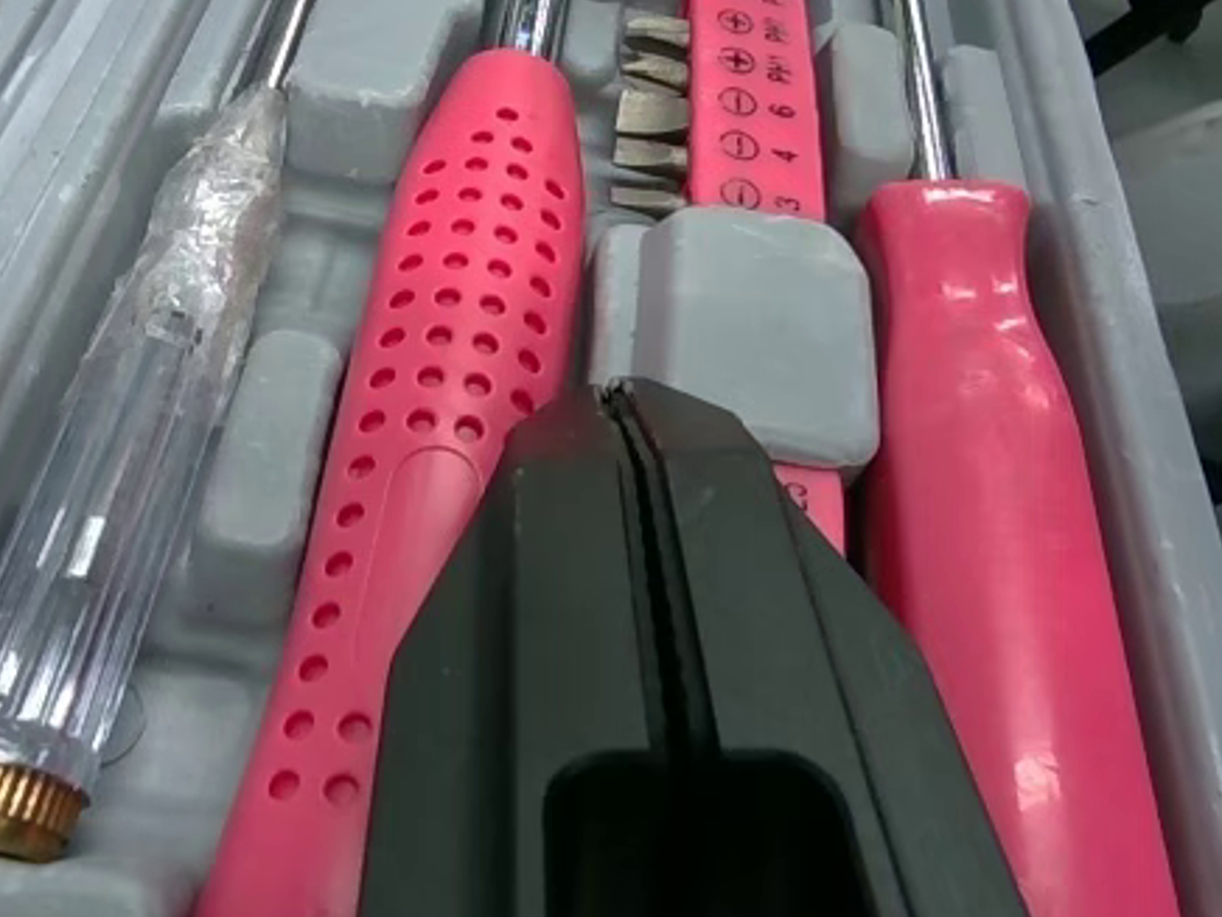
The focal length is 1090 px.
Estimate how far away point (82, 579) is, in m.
0.088
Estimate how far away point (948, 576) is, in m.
0.098
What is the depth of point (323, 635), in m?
0.088
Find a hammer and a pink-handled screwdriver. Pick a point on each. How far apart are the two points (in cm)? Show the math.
Hammer: at (463, 337), depth: about 10.3 cm
Pink-handled screwdriver: at (987, 565), depth: about 9.8 cm
Offset in the image plane: about 5.2 cm
Depth offset = 10.3 - 9.8 = 0.5 cm
Straight-line distance = sqrt(offset in the image plane^2 + depth offset^2) = sqrt(5.2^2 + 0.5^2) = 5.2 cm
